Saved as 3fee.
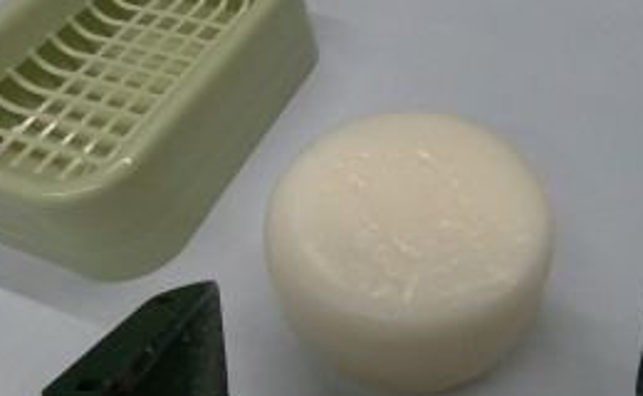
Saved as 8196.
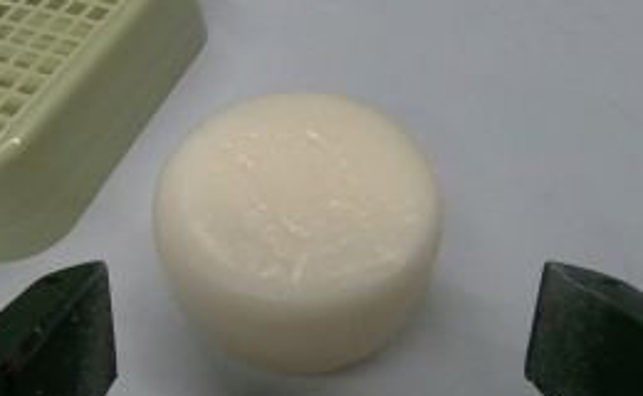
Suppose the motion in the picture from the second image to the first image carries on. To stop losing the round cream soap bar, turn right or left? right
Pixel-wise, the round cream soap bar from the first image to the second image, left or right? left
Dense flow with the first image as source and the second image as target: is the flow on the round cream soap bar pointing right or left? left
